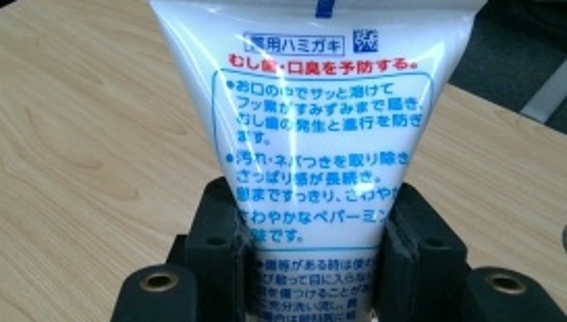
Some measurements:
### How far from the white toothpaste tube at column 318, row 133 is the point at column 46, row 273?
24.2 cm

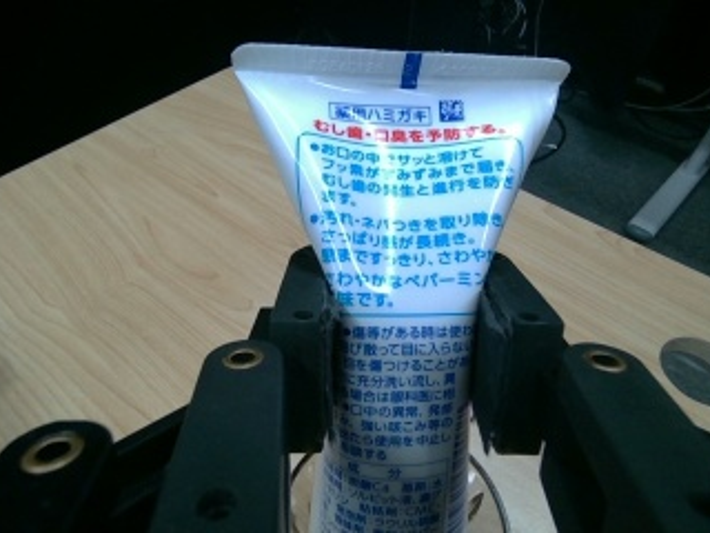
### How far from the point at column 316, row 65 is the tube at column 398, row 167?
2.3 cm

